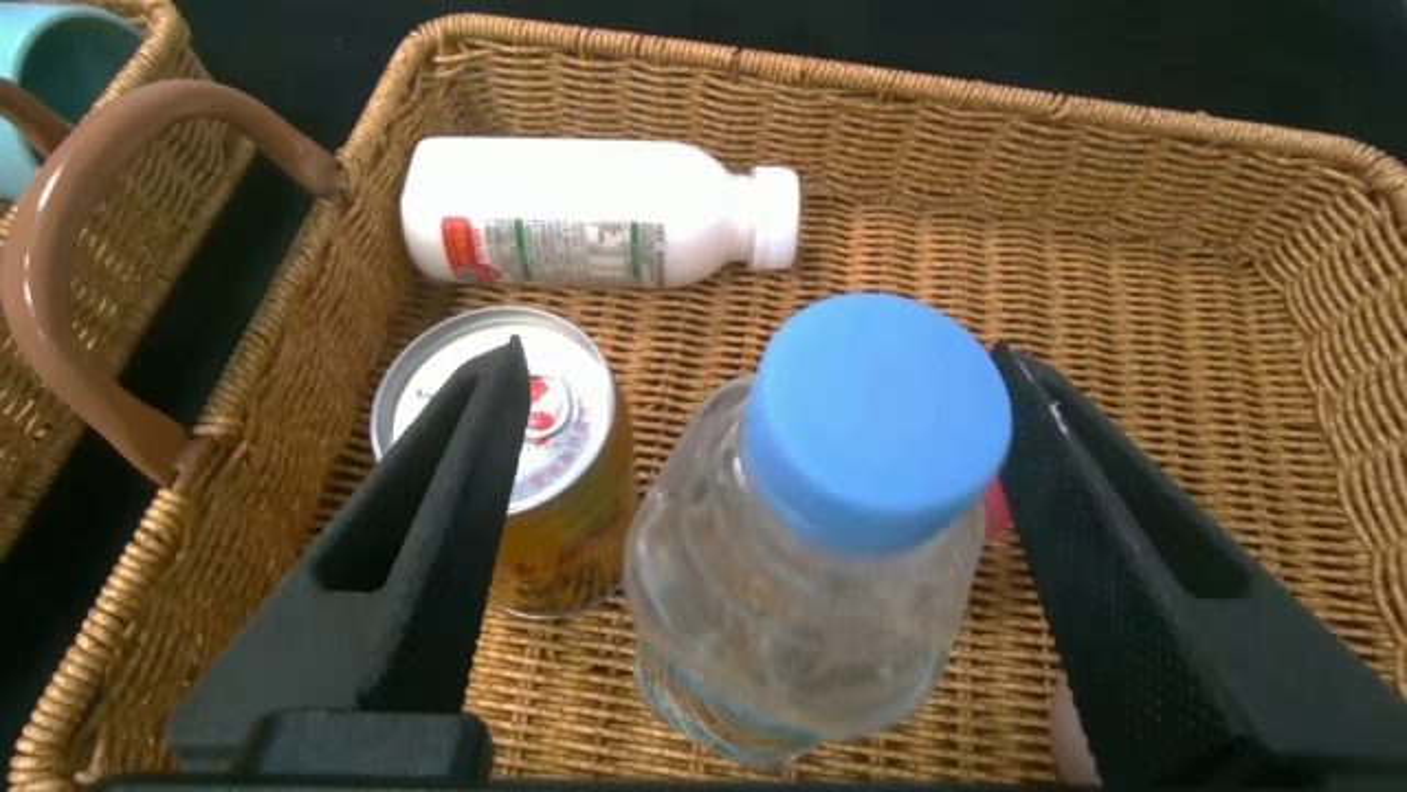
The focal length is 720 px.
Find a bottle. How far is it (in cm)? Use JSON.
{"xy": [530, 210], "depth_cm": 26.9}
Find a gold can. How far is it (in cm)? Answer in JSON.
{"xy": [559, 564], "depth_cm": 19.2}
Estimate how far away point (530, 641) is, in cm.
24.2
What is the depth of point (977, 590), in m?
0.257
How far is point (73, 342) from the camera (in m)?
0.170
